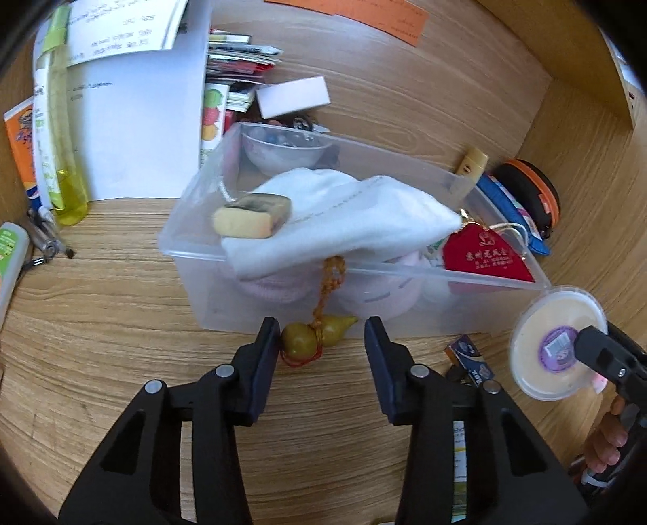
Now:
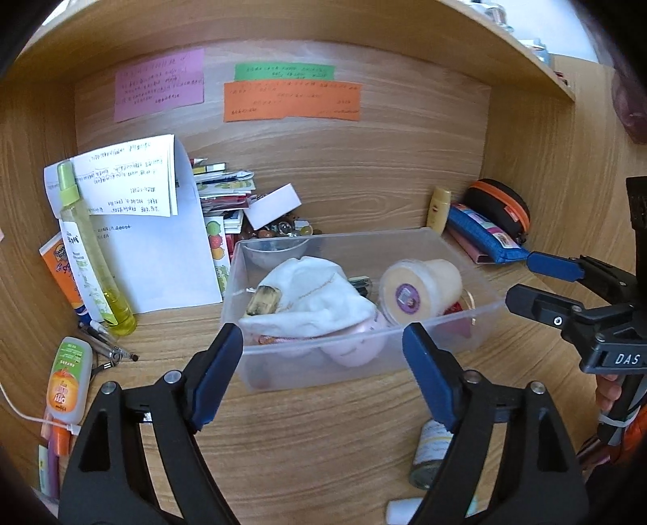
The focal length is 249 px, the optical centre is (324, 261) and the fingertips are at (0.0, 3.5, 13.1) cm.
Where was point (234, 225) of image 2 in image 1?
[240, 101]
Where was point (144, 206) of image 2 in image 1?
[132, 40]
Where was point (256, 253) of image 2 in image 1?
[258, 145]
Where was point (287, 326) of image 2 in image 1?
[293, 243]
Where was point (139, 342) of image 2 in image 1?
[82, 234]
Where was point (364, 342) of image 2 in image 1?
[404, 285]
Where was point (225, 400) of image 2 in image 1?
[163, 331]
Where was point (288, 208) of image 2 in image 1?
[312, 102]
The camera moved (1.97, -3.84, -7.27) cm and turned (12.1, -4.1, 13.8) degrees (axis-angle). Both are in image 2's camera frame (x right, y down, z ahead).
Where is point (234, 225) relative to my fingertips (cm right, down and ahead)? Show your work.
Same point in image 1: (240, 101)
Lens distortion: too large to triangulate
Depth by eye ≈ 27.9 cm
Right of the camera ≈ -10.6 cm
Down from the camera ≈ -4.2 cm
Offset = (right, down, depth) - fingertips = (-10.6, -4.2, 27.9) - (0.0, 3.5, 13.1) = (-10.6, -7.7, 14.8) cm
Between the fingers? no
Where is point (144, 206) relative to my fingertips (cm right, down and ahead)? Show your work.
Same point in image 1: (132, 40)
Lens distortion: too large to triangulate
Depth by eye ≈ 17.4 cm
Right of the camera ≈ -15.9 cm
Down from the camera ≈ -4.9 cm
Offset = (right, down, depth) - fingertips = (-15.9, -4.9, 17.4) - (0.0, 3.5, 13.1) = (-15.9, -8.4, 4.3) cm
Between the fingers? no
